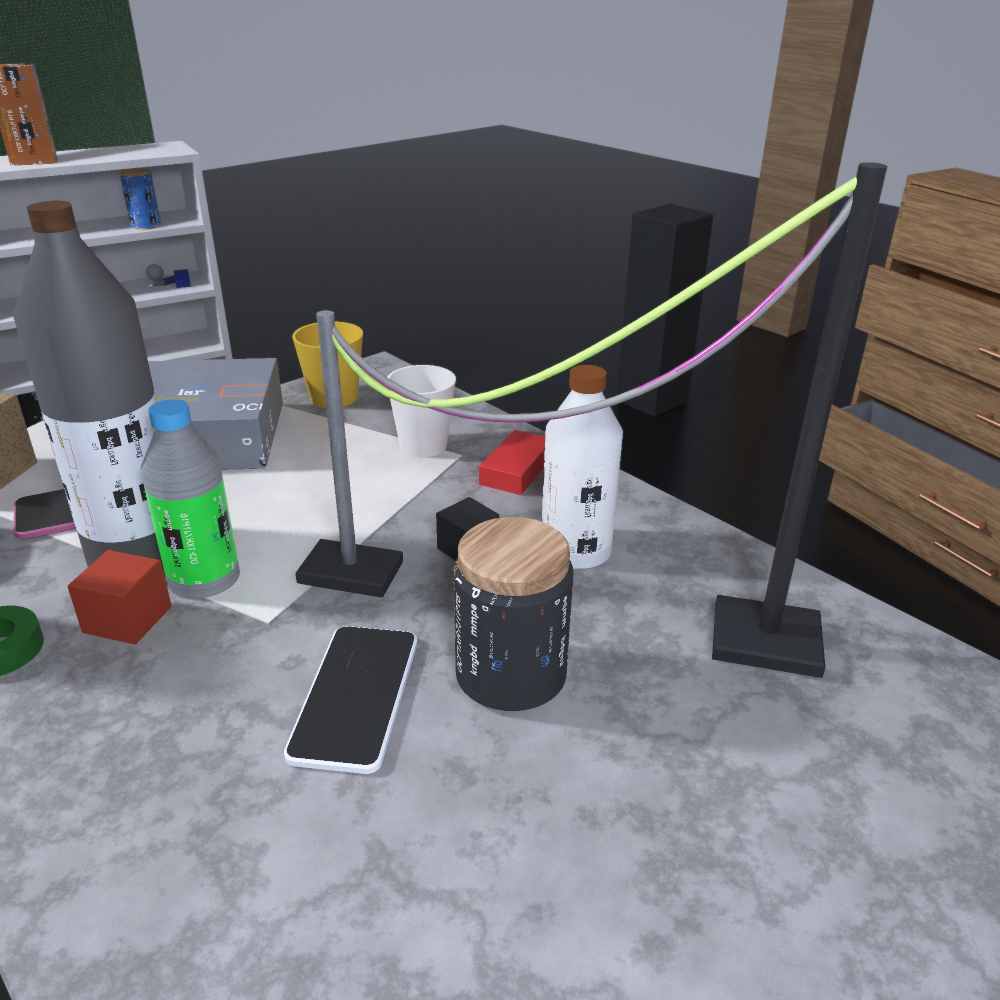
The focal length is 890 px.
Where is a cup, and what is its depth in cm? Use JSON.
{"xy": [422, 422], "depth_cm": 94.0}
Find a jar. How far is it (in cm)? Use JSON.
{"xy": [512, 613], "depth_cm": 59.8}
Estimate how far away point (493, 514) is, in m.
0.80
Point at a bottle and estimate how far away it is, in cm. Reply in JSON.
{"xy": [89, 383], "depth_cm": 68.4}
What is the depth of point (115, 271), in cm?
215.8
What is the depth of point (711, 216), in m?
2.42
